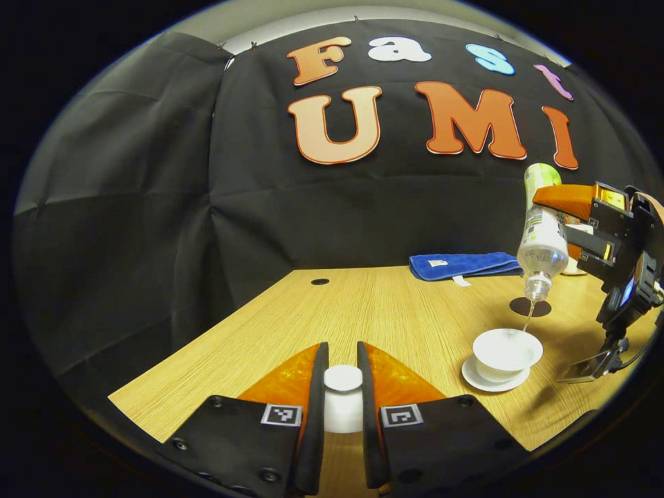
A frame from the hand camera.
the teacup lid @ 342,398 vs the worktop @ 326,311 nearer:
The teacup lid
the spot at 428,323 distance from viewpoint:
37.0 cm
the dark round coaster @ 519,306 observed depth:
33.0 cm
real distance the worktop @ 326,311 to the folded blue cloth @ 460,265:
43.0 cm
the dark round coaster @ 519,306 to the spot at 428,323 straight line:
22.2 cm
